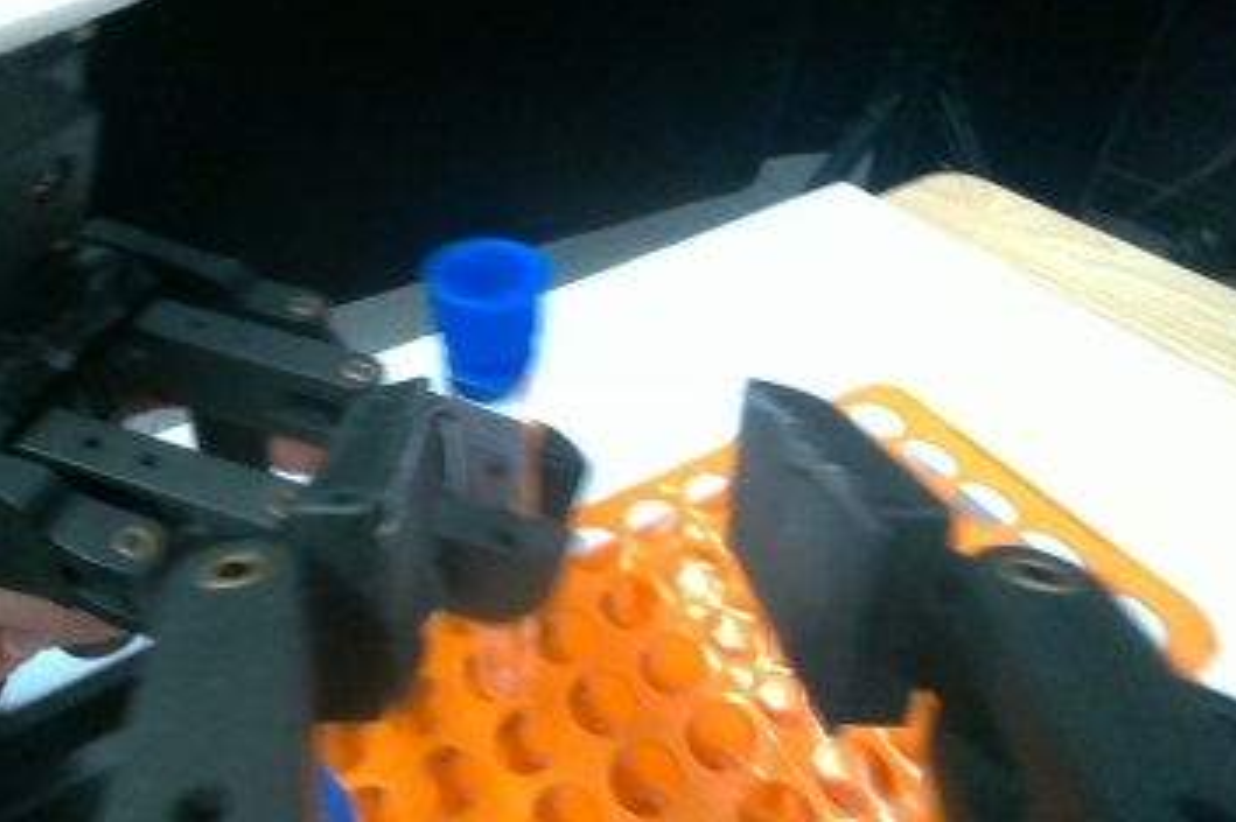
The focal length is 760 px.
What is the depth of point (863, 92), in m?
1.38
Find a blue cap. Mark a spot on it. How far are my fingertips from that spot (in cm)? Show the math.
Where the fingertips would meet: pixel (569, 445), depth ≈ 11.2 cm
Blue cap: pixel (488, 274), depth ≈ 10.6 cm
Forward = object depth − fingertip depth = 10.6 − 11.2 = -0.6 cm
Right of the fingertips ≈ -1.2 cm
Down from the fingertips ≈ -2.4 cm
Straight-line distance = √(forward² + right² + down²) = √((-0.6)² + (-1.2)² + (-2.4)²) = 2.7 cm
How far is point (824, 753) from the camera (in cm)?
18.7
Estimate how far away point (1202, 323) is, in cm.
37.3
